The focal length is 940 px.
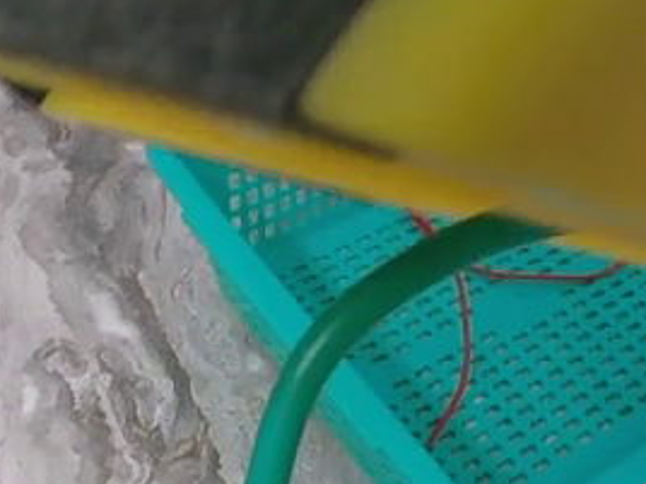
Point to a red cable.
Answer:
[466,355]

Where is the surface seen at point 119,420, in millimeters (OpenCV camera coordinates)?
(-100, 87, 450)

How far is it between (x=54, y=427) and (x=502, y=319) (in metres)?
0.24

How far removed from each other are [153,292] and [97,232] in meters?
0.05

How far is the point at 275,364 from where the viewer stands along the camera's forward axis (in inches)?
19.15

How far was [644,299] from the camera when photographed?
1.795ft

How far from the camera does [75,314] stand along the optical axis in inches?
19.28

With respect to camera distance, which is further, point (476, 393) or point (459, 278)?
point (459, 278)

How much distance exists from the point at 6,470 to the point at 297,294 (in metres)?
0.18

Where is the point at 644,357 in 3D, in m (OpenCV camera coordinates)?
(0.171, 0.063, 0.519)

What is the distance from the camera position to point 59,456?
43.2 cm

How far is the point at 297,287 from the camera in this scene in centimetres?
51.9

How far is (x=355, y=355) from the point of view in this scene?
49.3 centimetres

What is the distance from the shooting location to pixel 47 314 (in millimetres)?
487

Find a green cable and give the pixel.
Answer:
(268, 475)

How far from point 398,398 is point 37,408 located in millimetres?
181

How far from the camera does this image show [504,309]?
0.53 meters

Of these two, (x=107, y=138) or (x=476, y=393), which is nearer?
(x=476, y=393)

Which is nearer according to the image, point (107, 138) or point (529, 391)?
point (529, 391)
